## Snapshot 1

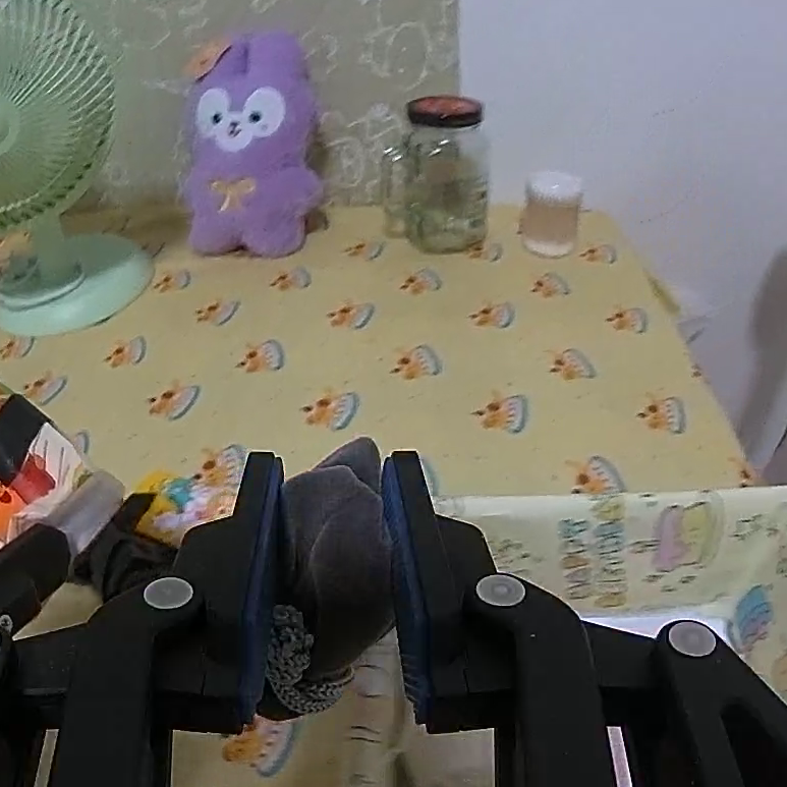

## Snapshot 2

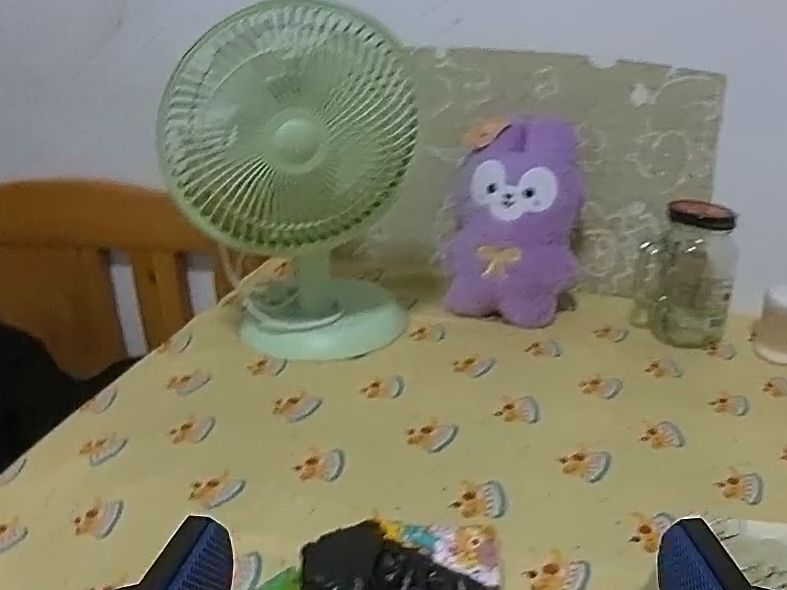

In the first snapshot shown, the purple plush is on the left.
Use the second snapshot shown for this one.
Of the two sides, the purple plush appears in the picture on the right.
